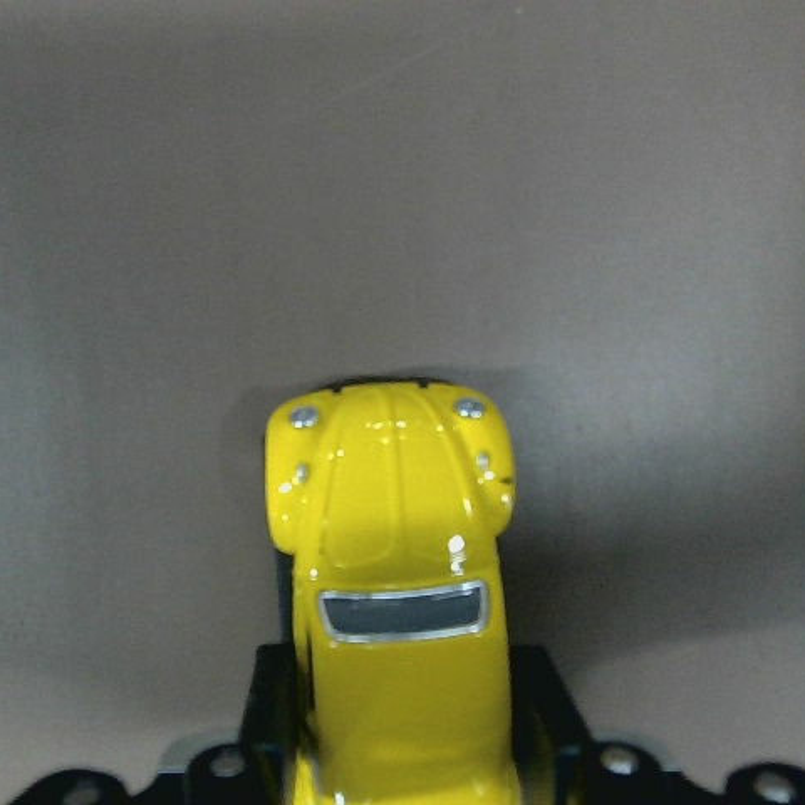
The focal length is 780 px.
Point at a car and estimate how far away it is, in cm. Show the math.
Pixel: (389, 581)
Edge pixels: (290, 595), (503, 592)
Size in the image = sqrt((503 - 290)^2 + (595 - 592)^2) = 213 px
Actual size ≈ 3.8 cm
Distance = focal length * actual size / size in the image = 780 * 3.8 / 213 = 13.9 cm
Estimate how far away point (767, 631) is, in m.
0.179
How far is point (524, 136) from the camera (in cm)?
16.3
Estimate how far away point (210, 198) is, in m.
0.161
